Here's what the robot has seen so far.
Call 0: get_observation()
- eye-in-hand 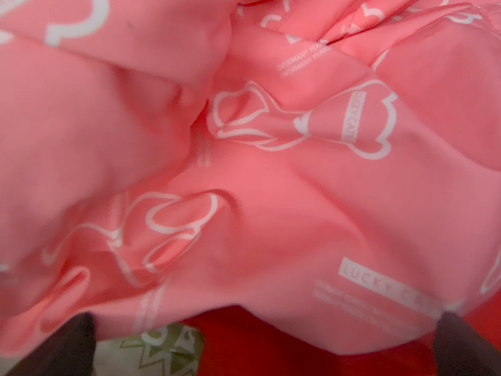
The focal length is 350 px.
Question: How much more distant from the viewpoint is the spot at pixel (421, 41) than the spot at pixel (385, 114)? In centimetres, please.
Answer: About 2.7 cm

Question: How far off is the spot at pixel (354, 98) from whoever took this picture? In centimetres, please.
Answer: About 11.1 cm

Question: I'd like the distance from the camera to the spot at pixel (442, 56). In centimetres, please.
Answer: About 12.9 cm

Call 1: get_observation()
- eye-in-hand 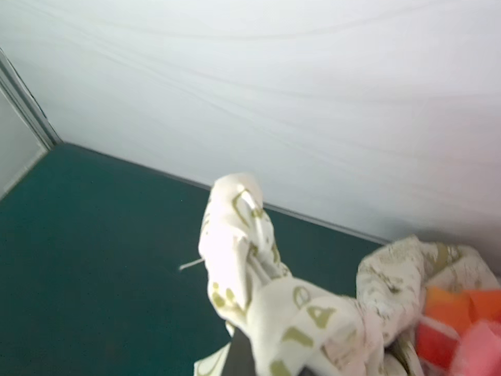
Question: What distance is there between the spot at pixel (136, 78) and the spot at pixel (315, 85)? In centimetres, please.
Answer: About 31.6 cm

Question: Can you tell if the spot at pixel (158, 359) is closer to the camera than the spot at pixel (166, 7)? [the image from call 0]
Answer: No

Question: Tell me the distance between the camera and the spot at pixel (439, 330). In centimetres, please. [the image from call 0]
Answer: About 9.6 cm

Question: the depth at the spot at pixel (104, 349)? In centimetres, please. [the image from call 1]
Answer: About 56.5 cm

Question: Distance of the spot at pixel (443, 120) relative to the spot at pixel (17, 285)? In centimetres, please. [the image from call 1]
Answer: About 71.7 cm

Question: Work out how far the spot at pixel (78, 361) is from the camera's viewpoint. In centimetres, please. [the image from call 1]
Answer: About 55.9 cm

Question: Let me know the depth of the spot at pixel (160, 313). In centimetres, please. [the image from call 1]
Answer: About 58.7 cm

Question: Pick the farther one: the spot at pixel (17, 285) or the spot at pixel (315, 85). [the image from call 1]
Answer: The spot at pixel (17, 285)

